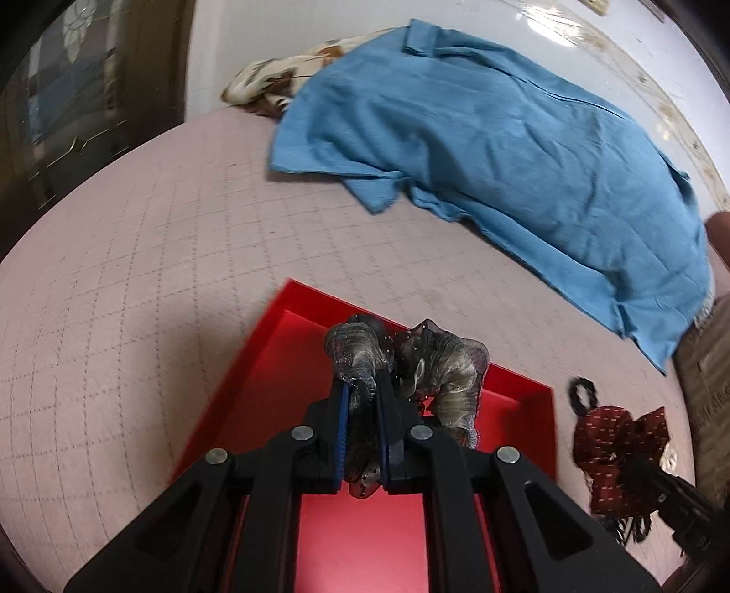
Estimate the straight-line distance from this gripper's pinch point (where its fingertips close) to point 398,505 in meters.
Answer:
0.094

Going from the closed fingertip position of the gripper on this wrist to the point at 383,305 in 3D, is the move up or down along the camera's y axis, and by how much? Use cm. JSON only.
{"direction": "up", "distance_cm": 3.5}

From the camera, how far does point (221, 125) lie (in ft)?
1.309

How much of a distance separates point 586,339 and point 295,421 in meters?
0.399

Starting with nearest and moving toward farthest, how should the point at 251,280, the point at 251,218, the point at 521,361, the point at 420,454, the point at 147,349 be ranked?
the point at 420,454, the point at 147,349, the point at 251,280, the point at 521,361, the point at 251,218

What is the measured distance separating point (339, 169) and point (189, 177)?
207 mm

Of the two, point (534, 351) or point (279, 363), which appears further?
point (534, 351)

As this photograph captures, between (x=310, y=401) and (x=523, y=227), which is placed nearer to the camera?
(x=310, y=401)

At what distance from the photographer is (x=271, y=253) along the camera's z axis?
24.8 centimetres

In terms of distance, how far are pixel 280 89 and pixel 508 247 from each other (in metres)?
0.470

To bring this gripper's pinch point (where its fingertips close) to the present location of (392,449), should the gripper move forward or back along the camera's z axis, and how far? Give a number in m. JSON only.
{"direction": "back", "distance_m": 0.059}

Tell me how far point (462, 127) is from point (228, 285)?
0.364 metres

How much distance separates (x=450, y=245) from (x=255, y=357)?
0.276 meters

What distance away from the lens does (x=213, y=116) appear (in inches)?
16.63

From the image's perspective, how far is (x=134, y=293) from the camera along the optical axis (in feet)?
0.590

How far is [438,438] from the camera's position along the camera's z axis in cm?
7.4

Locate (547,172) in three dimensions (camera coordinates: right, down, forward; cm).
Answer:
(27.4, -19.8, 31.3)

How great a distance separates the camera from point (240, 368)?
0.150 m

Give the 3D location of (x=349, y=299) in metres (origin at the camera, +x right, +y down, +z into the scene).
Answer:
(-0.011, -0.006, 0.240)

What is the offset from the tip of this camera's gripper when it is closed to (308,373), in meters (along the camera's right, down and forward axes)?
(-0.036, 0.010, 0.053)

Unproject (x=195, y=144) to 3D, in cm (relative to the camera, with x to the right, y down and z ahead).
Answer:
(-27.6, -26.8, 34.7)

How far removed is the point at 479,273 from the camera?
323mm

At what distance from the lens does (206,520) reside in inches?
1.57

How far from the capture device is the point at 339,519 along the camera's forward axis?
130 mm

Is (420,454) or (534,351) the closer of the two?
(420,454)

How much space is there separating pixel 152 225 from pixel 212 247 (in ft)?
0.298

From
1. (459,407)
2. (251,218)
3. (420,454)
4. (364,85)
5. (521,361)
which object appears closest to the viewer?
(420,454)
